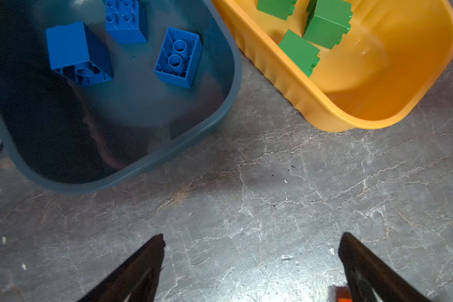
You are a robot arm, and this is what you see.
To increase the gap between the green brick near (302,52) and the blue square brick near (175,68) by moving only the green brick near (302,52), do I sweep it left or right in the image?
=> right
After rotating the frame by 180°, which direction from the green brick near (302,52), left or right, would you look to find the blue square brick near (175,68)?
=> right
